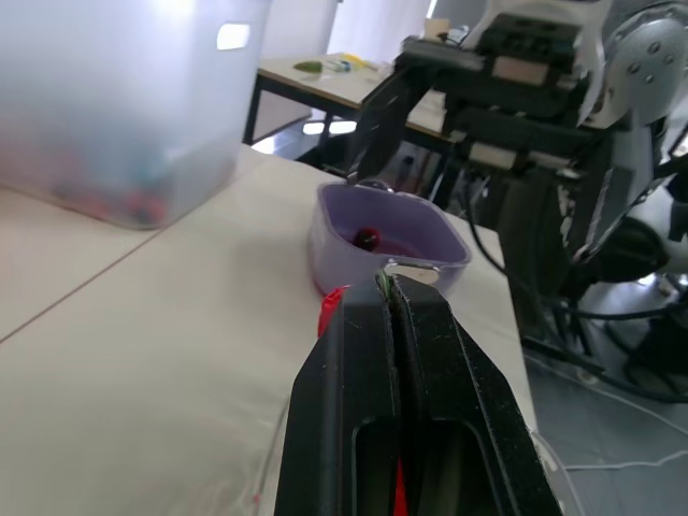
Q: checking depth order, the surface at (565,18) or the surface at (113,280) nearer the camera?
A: the surface at (565,18)
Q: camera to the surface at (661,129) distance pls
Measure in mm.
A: approx. 249 mm
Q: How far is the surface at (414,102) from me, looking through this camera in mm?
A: approx. 174 mm
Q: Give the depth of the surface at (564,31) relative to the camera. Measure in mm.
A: approx. 156 mm
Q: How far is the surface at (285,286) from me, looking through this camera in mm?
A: approx. 414 mm
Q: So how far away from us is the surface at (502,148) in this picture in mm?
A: approx. 180 mm
